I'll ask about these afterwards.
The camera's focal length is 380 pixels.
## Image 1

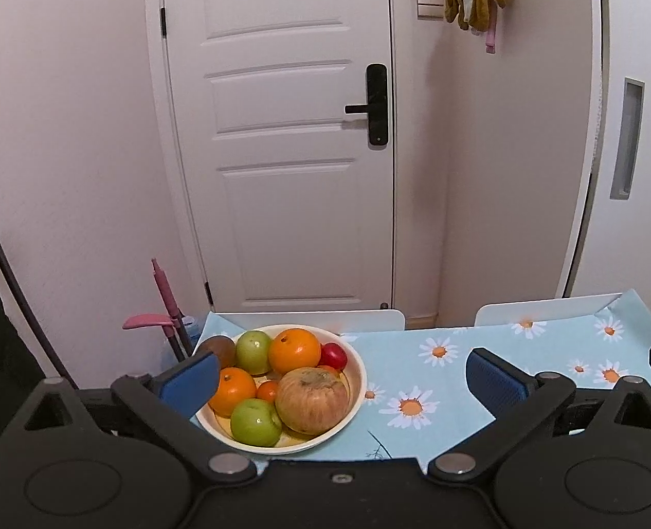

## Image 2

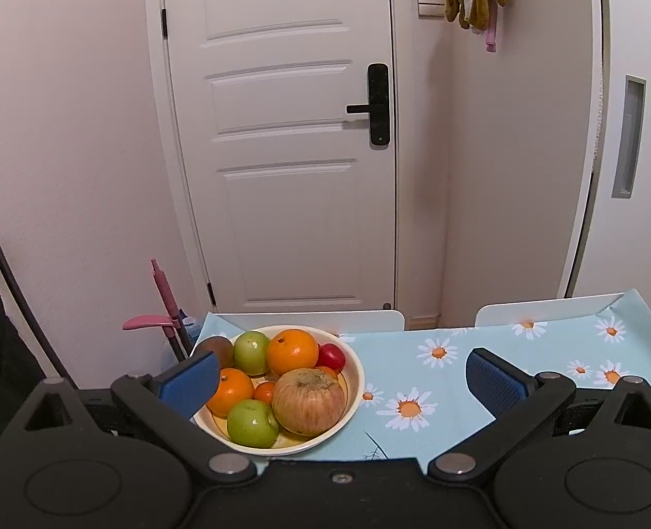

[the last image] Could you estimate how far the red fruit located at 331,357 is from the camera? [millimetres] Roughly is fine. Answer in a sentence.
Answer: The camera sees the red fruit located at 331,357 at a depth of 440 mm.
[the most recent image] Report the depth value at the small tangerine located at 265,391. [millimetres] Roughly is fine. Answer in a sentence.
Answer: The range from the camera to the small tangerine located at 265,391 is 393 mm.
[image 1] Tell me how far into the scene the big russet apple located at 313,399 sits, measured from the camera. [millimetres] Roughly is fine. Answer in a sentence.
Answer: The camera sees the big russet apple located at 313,399 at a depth of 343 mm.
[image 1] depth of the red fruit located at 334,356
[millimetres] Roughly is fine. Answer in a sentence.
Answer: The depth of the red fruit located at 334,356 is 443 mm.
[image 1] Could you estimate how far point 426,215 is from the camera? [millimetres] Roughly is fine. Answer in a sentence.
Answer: Looking through the camera, point 426,215 is about 1357 mm away.
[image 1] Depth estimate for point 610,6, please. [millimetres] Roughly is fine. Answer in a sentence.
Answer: The photo places point 610,6 at a depth of 332 mm.
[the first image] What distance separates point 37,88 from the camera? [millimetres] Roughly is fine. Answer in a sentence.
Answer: Looking through the camera, point 37,88 is about 600 mm away.
